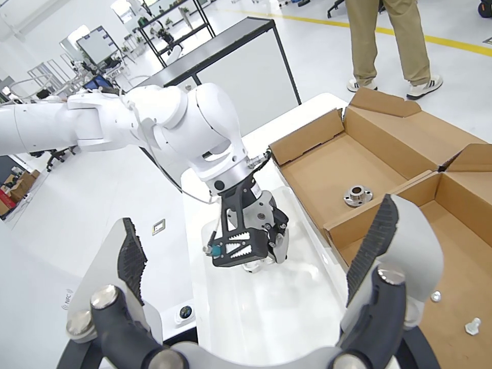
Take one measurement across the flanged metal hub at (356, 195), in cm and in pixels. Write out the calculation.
Real span: about 5.4 cm
Edge pixels: (345, 202), (369, 189)
Span in pixels = sqrt((369 - 345)^2 + (202 - 189)^2) = 27 px
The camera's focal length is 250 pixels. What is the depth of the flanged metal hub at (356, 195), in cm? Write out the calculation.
Distance = focal length * real span / span in pixels = 250 * 5.4 / 27 = 50.0 cm
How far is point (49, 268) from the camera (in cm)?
42.1
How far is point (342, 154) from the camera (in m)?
0.608
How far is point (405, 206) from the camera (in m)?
0.091
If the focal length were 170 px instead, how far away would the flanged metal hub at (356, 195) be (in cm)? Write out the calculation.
Distance = focal length * real span / span in pixels = 170 * 5.4 / 27 = 34.0 cm
